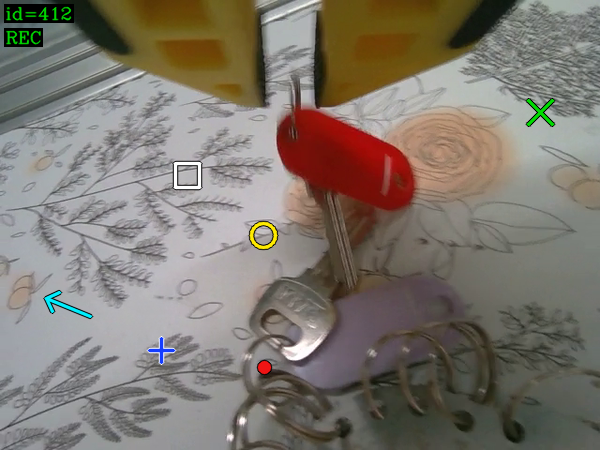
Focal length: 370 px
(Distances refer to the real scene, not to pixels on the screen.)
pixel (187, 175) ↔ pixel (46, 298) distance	6.8 centimetres
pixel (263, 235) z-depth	12.3 centimetres
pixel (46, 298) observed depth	13.2 centimetres
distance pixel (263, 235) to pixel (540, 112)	10.2 centimetres
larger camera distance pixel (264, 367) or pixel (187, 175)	Pixel (187, 175)
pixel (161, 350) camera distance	11.1 centimetres
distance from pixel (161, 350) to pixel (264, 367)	3.4 centimetres
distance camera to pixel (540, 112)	12.1 centimetres
